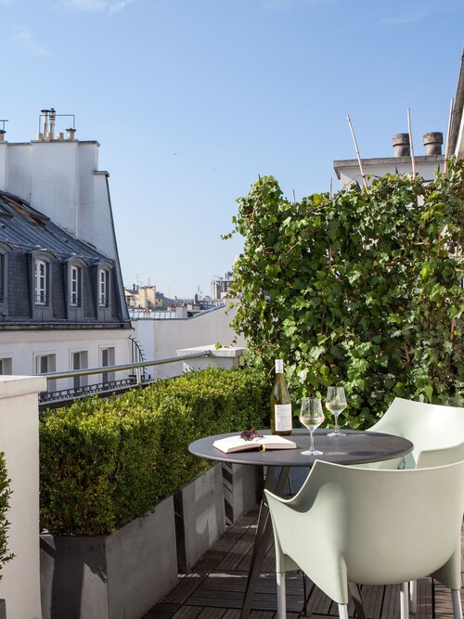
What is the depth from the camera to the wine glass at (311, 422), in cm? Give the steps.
Edge pixels: (311, 397), (311, 455)
True span across the view ≈ 25.8 cm
Span in pixels = 455 - 397 = 58 px
Focal length ≈ 800 px
Depth = focal length × true span / span in pixels = 800 × 25.8 / 58 = 355.9 cm
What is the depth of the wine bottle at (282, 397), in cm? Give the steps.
Edge pixels: (279, 359), (282, 435)
True span across the view ≈ 36.8 cm
Span in pixels = √((282 - 279)² + (435 - 359)²) = 76 px
Depth = focal length × true span / span in pixels = 800 × 36.8 / 76 = 387.4 cm
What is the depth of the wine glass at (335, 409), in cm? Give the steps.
Edge pixels: (336, 385), (336, 436)
True span across the view ≈ 23.9 cm
Span in pixels = 436 - 385 = 51 px
Depth = focal length × true span / span in pixels = 800 × 23.9 / 51 = 374.9 cm
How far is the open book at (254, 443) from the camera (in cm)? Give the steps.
Edge pixels: (212, 446), (291, 440)
True span across the view ≈ 34.2 cm
Span in pixels = √((291 - 212)² + (446 - 440)²) = 79 px
Depth = focal length × true span / span in pixels = 800 × 34.2 / 79 = 346.3 cm
